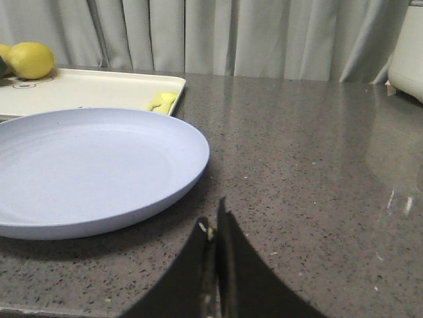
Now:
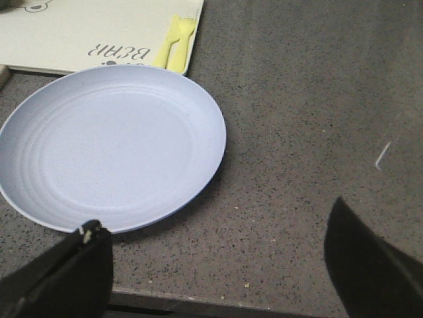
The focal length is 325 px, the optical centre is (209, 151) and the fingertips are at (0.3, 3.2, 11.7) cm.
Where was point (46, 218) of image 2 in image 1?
out of view
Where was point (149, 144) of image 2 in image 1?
[122, 170]
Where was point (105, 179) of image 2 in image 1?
[65, 198]
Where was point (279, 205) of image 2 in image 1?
[276, 220]
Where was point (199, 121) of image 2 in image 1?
[180, 151]
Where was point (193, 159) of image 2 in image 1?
[173, 180]
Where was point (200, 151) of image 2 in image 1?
[181, 172]
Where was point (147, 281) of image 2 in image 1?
[104, 299]
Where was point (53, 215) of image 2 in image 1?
out of view
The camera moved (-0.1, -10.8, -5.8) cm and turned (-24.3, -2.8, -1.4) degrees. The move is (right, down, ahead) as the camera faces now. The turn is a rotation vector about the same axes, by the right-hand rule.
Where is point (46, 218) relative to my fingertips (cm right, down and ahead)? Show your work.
In image 1: out of view, so can't triangulate
Estimated depth ≈ 27.9 cm
Right of the camera ≈ -13.8 cm
Down from the camera ≈ 5.7 cm
Offset = (right, down, depth) − fingertips = (-13.8, 5.7, 27.9) − (0.3, 3.2, 11.7) = (-14.1, 2.5, 16.2) cm
Is that point where the fingertips would close? no
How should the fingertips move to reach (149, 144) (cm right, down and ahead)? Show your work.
In image 1: (122, 170)
Lens distortion: small
Corrected for the turn = (122, 170) rotated by (24.3, 2.8, 1.4) degrees = (135, 25)
Disparity in y = 25 − 144 = -119 px
Pixels from centre = 25 − 151 = -126 px
Depth = (focal length × move down − pixels from centre × move ahead) ÷ disparity = (325 × (-10.8) − (-126) × (-5.8)) ÷ (-119) = (-3510 − 730.8) ÷ (-119) = -4240.8 ÷ (-119) = 35.6 cm
Right of the camera = (x − centre x) × depth ÷ focal length = (149 − 209) × 35.6 ÷ 325 = -6.6 cm
Down from the camera = (y − centre y) × depth ÷ focal length = (144 − 151) × 35.6 ÷ 325 = -0.8 cm
Offset = (right, down, depth) − fingertips = (-6.6, -0.8, 35.6) − (0.3, 3.2, 11.7) = (-6.9, -4.0, 23.9) cm
Is that point where the fingertips would close? no
